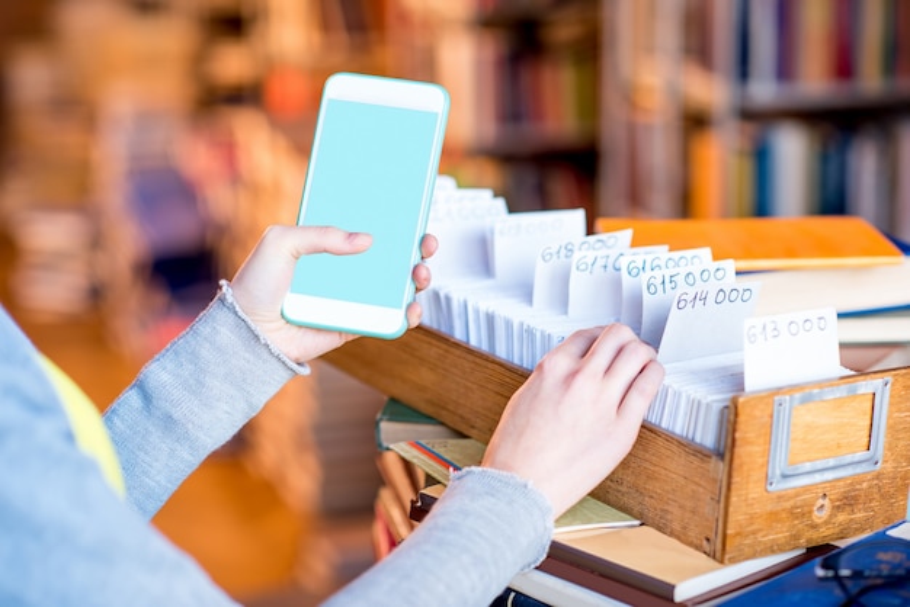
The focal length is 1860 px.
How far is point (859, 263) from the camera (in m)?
1.075
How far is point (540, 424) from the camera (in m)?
0.875
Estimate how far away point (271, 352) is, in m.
0.992
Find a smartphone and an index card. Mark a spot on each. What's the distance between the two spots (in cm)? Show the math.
Smartphone: pixel (369, 198), depth ≈ 102.5 cm
Index card: pixel (707, 321), depth ≈ 93.7 cm
Gap across the image ≈ 18.6 cm
Depth gap = 102.5 - 93.7 = 8.8 cm
Total distance = √(gap across the image² + depth gap²) = √(18.6² + 8.8²) = 20.6 cm
